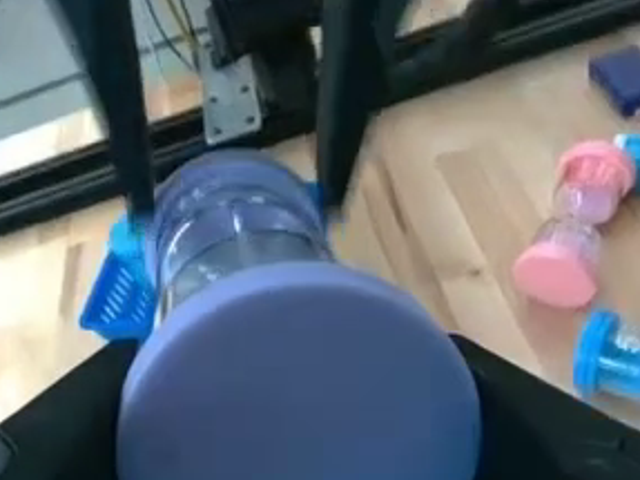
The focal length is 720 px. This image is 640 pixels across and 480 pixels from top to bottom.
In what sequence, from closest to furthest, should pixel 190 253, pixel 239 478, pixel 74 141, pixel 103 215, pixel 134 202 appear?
pixel 239 478 < pixel 190 253 < pixel 134 202 < pixel 103 215 < pixel 74 141

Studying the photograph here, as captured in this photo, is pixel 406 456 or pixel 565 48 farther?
pixel 565 48

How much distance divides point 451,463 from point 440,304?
0.37 m

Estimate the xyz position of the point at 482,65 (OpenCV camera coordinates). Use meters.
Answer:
(0.131, -0.143, 0.615)

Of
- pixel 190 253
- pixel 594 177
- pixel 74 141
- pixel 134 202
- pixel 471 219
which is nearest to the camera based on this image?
pixel 190 253

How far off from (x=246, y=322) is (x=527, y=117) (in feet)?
1.70

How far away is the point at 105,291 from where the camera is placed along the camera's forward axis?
0.46 m

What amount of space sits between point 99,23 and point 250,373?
0.09 m

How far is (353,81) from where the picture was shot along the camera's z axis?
0.513 feet

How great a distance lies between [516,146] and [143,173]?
431 mm

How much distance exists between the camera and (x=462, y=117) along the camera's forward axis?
58.2cm

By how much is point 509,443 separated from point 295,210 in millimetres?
68

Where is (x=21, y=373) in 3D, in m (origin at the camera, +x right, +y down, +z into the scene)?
(-0.216, 0.097, 0.498)

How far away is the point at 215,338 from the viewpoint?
0.267 ft

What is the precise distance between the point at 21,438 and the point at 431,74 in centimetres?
57.9

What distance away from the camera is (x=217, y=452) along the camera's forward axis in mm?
84

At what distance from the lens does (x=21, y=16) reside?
3442 mm

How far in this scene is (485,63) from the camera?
24.16 inches

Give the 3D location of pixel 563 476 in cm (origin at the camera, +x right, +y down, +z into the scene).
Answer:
(2.3, 2.3, 7.3)

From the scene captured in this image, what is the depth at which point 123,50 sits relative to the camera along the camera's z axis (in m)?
0.14

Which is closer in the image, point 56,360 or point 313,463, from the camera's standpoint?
point 313,463

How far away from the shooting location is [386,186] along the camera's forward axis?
547 millimetres

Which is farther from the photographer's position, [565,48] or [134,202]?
[565,48]
